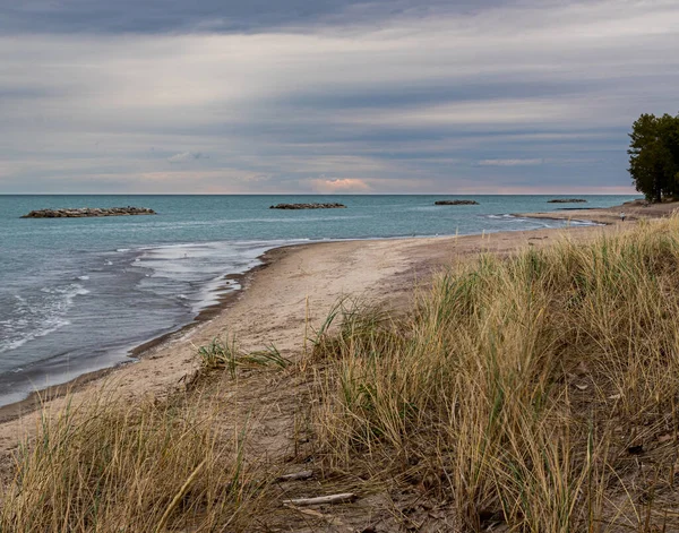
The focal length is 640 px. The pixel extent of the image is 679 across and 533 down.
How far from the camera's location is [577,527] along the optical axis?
3.18 m

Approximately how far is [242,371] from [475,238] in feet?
69.6

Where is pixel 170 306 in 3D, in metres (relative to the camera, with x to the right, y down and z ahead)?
(-4.33, 1.01, 16.44)

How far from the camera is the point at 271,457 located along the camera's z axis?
461 cm

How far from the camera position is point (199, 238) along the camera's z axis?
4388 centimetres

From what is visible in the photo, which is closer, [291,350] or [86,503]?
[86,503]

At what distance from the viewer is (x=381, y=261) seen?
67.9ft

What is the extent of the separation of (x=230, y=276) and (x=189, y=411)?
1772 cm

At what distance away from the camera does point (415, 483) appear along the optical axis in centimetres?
402

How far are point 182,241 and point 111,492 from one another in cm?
3876

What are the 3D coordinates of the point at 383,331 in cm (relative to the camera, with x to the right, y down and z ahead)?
(50, 74, 735)

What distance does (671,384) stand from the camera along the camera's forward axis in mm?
4637

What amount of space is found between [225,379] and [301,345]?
72.1 inches

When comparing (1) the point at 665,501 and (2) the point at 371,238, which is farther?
(2) the point at 371,238

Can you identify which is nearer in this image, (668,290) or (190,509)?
(190,509)

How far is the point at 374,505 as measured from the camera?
3.79 metres

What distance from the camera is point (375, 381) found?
4.97 m

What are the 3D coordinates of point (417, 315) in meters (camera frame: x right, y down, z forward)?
(0.98, 0.62, 8.16)

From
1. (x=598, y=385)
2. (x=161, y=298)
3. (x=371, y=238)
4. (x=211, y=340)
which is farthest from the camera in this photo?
(x=371, y=238)

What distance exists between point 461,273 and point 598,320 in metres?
2.66

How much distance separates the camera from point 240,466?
4.21 meters

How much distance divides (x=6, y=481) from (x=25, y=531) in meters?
1.85

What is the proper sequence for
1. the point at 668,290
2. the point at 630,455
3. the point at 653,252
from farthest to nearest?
the point at 653,252
the point at 668,290
the point at 630,455
